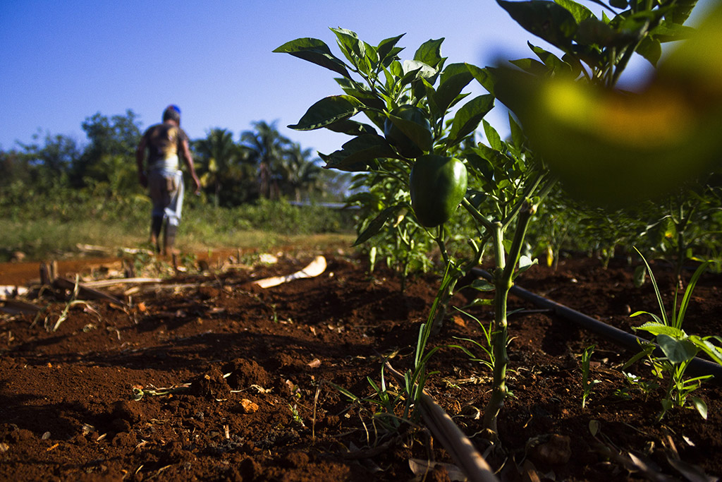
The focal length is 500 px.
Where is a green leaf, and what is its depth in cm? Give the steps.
Location: (314, 53)
Endpoints: (283, 43), (350, 76)
Apparent size = sqrt((350 - 283)**2 + (76 - 43)**2) = 75 px
Physical size ~ 8.5 cm
Distance = focal length * physical size / apparent size = 500 * 8.5 / 75 = 56.7 cm
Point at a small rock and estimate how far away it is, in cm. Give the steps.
Location: (552, 450)
Endpoints: (531, 456), (570, 445)
Apparent size = sqrt((570 - 531)**2 + (456 - 445)**2) = 41 px
Physical size ~ 4.4 cm
Distance = focal length * physical size / apparent size = 500 * 4.4 / 41 = 53.7 cm
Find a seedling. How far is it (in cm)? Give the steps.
Location: (586, 375)
Endpoints: (583, 408), (588, 347)
Apparent size = sqrt((588 - 583)**2 + (408 - 347)**2) = 61 px
Physical size ~ 7.4 cm
Distance = focal length * physical size / apparent size = 500 * 7.4 / 61 = 60.7 cm
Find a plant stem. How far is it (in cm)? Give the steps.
Location: (501, 310)
Endpoints: (490, 429), (527, 200)
Apparent size = sqrt((527 - 490)**2 + (429 - 200)**2) = 232 px
Physical size ~ 24.7 cm
Distance = focal length * physical size / apparent size = 500 * 24.7 / 232 = 53.2 cm
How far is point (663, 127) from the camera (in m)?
0.32
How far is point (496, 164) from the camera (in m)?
0.63
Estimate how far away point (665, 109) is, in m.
0.32
